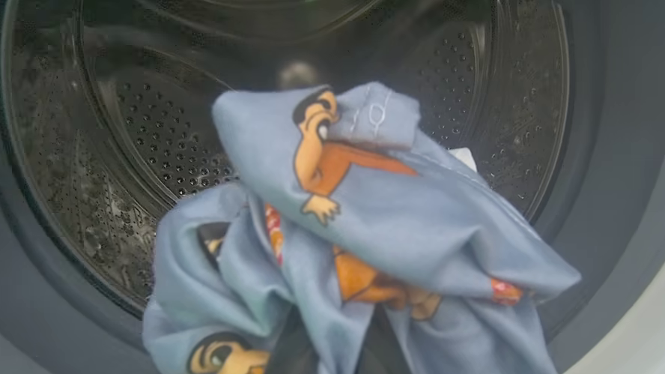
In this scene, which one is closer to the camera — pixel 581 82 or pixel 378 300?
pixel 378 300

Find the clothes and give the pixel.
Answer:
(393, 234)

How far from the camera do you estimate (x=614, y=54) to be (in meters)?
0.13

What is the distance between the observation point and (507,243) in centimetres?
8.9

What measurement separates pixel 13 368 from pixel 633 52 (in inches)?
11.21

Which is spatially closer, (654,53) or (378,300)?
(378,300)

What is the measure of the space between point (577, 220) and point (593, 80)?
6.6 cm

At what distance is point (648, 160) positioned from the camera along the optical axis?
14.0 cm

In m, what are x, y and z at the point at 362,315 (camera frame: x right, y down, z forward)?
(0.006, 0.028, 0.078)

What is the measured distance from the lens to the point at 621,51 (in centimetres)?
13.1

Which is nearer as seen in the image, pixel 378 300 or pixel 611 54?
pixel 378 300

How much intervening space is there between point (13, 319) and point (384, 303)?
0.624 feet

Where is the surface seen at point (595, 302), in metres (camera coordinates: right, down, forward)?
(0.127, 0.055, 0.168)

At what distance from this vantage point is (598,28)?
0.13 m

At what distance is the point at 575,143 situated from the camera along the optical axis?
168mm

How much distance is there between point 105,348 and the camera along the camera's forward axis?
0.21 meters

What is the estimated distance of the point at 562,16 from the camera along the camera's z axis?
0.480ft

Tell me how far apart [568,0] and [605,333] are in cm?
16.6
